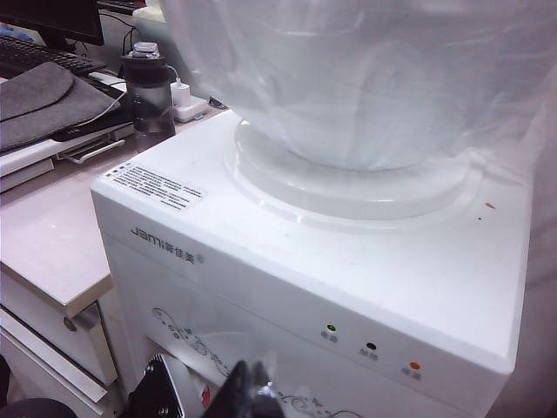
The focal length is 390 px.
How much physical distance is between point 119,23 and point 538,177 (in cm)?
100.5

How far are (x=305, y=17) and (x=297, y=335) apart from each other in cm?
18.2

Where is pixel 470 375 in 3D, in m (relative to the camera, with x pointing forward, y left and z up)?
(0.198, -0.093, -0.084)

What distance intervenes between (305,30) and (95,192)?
0.20 m

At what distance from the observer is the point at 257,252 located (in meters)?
0.25

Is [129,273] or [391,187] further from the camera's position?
[129,273]

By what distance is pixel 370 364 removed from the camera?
0.23 m

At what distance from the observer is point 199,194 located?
29.4 cm

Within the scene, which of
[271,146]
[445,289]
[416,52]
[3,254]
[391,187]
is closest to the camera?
[416,52]

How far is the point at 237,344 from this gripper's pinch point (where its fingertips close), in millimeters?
206

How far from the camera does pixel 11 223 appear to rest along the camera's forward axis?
574mm

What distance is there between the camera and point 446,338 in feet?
0.66

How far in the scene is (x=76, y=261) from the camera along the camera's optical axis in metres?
0.52

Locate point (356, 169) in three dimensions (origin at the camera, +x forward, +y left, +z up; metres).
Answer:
(0.278, -0.051, 0.027)

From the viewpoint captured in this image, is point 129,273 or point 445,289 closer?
point 445,289

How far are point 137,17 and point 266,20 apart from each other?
95.4cm

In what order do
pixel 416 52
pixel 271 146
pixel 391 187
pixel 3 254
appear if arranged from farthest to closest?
pixel 3 254
pixel 271 146
pixel 391 187
pixel 416 52

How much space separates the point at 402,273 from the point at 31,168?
0.65 m

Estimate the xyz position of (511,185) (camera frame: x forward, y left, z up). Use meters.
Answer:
(0.319, -0.183, 0.018)

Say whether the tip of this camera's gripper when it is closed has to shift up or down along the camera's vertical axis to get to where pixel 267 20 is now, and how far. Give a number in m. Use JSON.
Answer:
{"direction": "up", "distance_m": 0.128}

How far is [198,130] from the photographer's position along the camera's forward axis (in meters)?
0.38

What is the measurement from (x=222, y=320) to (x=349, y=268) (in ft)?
0.35

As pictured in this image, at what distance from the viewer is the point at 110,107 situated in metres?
0.75

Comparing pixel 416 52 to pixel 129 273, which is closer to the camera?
pixel 416 52

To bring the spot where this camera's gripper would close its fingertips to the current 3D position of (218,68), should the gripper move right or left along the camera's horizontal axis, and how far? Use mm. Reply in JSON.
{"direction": "left", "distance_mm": 30}

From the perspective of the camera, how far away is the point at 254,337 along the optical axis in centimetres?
27.5

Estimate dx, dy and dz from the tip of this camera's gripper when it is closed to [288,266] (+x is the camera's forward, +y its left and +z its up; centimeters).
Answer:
(14.2, -1.2, 0.2)
